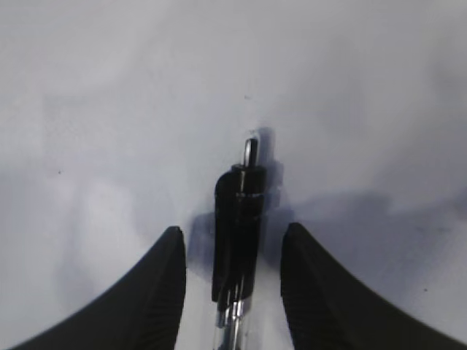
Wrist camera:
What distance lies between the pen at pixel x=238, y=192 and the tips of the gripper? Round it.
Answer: Approximately 2 cm
